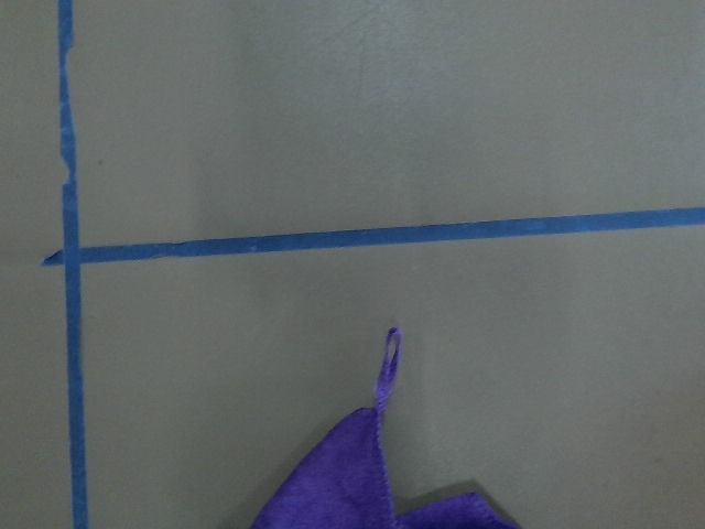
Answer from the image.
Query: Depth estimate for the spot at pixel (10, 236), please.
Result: The spot at pixel (10, 236) sits about 12.4 inches away.
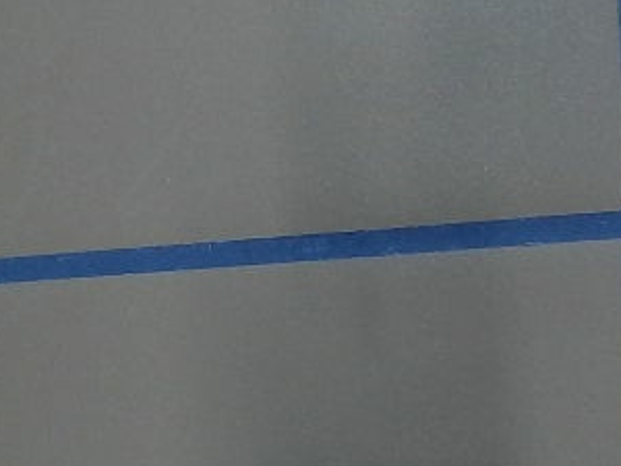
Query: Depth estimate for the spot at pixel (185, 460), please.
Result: The spot at pixel (185, 460) sits about 14.3 inches away.
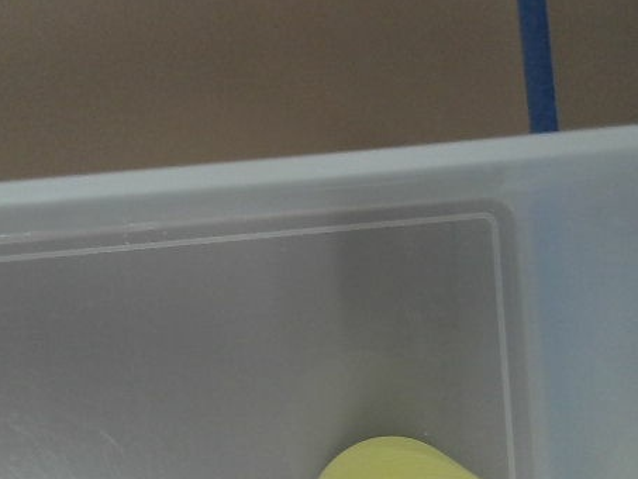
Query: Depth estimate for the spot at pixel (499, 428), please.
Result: The spot at pixel (499, 428) sits about 9.1 inches away.
